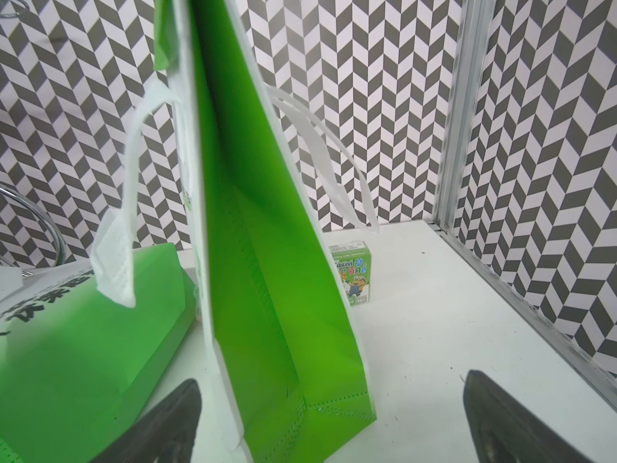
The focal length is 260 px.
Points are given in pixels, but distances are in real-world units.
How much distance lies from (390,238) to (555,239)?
223 millimetres

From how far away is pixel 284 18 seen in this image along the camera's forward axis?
37.5 centimetres

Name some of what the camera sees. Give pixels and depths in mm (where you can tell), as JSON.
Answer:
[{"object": "leaning green bag", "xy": [271, 260]}, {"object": "small drink carton", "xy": [353, 276], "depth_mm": 317}]

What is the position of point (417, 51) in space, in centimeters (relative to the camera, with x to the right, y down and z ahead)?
(16.7, -25.8, 40.3)

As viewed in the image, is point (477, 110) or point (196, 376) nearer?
point (196, 376)

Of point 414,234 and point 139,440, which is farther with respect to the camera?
point 414,234

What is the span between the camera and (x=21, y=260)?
51.0 cm

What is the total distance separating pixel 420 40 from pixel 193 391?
1.613 feet

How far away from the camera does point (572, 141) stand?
10.90 inches

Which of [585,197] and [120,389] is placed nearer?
[120,389]

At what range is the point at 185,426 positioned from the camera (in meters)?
0.088

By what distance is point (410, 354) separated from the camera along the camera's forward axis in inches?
10.28

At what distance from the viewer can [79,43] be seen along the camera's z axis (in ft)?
1.237

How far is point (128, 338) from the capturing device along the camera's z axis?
0.755ft

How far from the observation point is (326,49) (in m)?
0.394

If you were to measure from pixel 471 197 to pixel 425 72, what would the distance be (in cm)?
21.3

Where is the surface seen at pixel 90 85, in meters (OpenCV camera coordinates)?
(-0.328, -0.204, 0.398)

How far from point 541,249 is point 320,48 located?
0.399 meters
